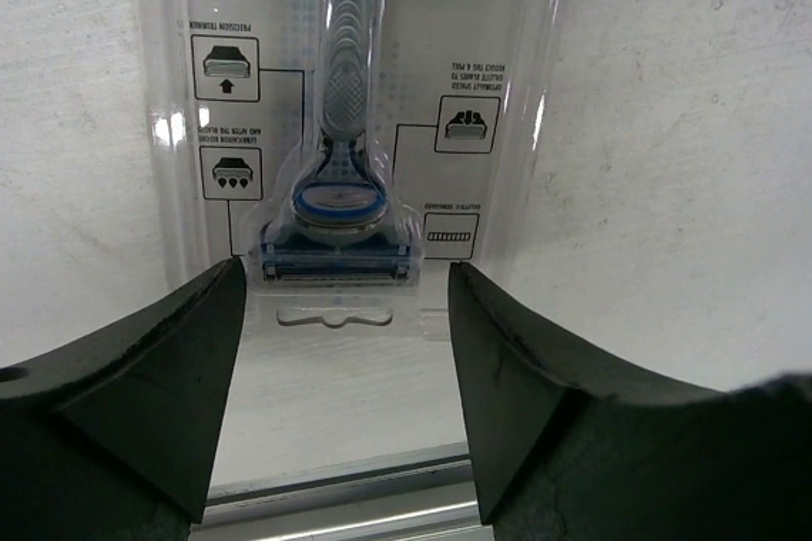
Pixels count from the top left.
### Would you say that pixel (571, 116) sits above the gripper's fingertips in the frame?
Yep.

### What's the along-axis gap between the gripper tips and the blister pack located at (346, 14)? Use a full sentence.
For the fingertips to be even with the blister pack located at (346, 14), the arm must advance 32 millimeters.

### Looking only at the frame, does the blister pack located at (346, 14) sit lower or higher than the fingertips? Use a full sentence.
The blister pack located at (346, 14) is higher in the frame.

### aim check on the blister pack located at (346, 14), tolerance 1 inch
Nope.

